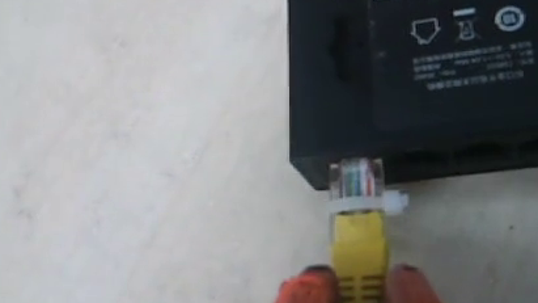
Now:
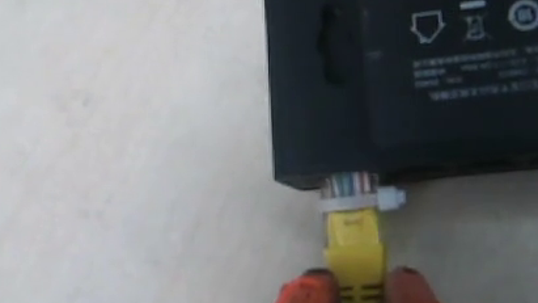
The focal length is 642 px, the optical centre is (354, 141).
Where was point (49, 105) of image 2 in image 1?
[92, 46]
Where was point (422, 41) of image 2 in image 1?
moved
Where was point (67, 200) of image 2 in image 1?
[101, 123]
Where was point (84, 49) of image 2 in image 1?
[124, 1]
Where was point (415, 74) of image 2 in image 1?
moved
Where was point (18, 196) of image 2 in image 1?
[63, 119]
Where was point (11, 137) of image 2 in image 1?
[60, 71]
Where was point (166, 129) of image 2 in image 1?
[187, 67]
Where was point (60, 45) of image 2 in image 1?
out of view
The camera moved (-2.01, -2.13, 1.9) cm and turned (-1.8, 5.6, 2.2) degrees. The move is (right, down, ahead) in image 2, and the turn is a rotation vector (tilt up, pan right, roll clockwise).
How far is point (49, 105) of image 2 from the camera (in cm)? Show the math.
Match in image 1: (92, 46)
Lens distortion: small
With the camera's turn undone = (92, 46) rotated by (1.8, -5.6, -2.2) degrees = (10, 32)
Parallax in y = 32 − 105 = -73 px
Pixels from centre = 32 − 141 = -109 px
Depth = (focal length × move down − pixels from centre × move ahead) ÷ parallax = (642 × (-2.13) − (-109) × 1.9) ÷ (-73) = (-1367.46 − (-207.1)) ÷ (-73) = -1160.36 ÷ (-73) = 15.9 cm
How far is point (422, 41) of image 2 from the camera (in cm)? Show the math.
Match in image 1: it moved, so can't triangulate
Depth ≈ 12.4 cm
